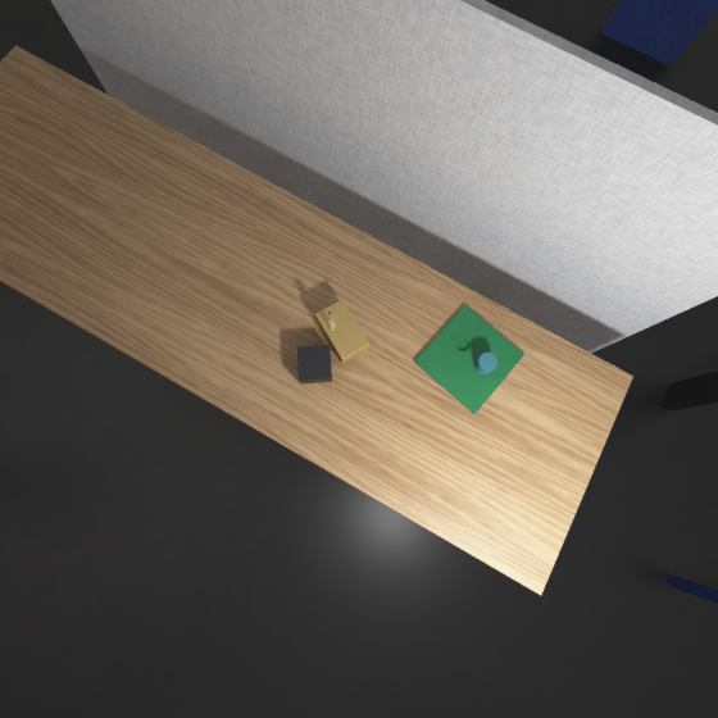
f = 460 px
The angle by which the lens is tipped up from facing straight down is 13°.
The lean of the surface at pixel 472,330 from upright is 90°.
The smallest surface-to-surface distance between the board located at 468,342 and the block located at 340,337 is 109 mm.
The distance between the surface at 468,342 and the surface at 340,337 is 299 mm.
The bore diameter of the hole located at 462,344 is 31 mm.
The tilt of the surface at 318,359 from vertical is 90°.
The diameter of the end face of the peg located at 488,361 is 43 mm.
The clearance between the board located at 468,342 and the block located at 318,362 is 190 mm.
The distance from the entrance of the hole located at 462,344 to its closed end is 8 mm.
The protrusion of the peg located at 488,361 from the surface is 38 mm.
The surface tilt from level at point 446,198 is 90°.
